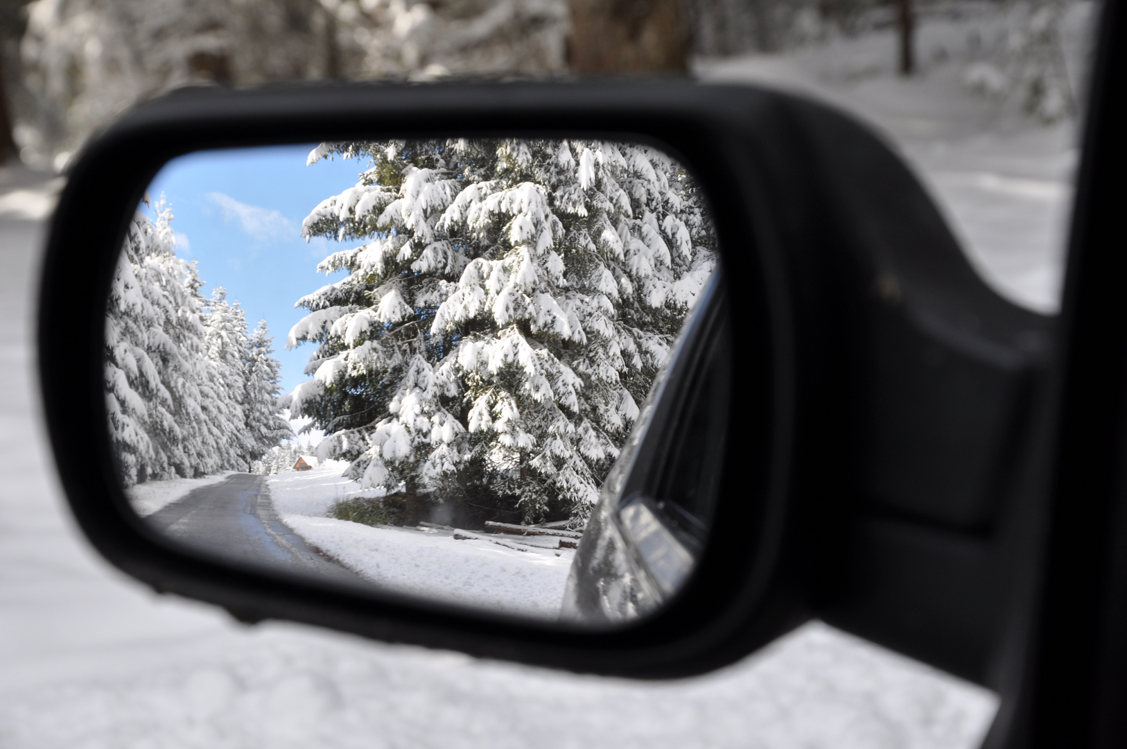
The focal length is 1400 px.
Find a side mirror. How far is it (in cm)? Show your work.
Location: (628, 441)
Endpoints: (39, 326), (1020, 421)
Apparent span = sqrt((1020 - 39)^2 + (421 - 326)^2) = 986 px
True span ≈ 28.7 cm
Depth = focal length * true span / apparent span = 1400 * 28.7 / 986 = 40.8 cm
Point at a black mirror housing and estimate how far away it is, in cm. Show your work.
Location: (789, 365)
Endpoints: (45, 291), (1019, 413)
Apparent span = sqrt((1019 - 45)^2 + (413 - 291)^2) = 982 px
True span ≈ 23.6 cm
Depth = focal length * true span / apparent span = 1400 * 23.6 / 982 = 33.6 cm
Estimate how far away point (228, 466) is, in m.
0.46
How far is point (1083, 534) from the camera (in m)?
0.29
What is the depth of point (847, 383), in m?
0.33
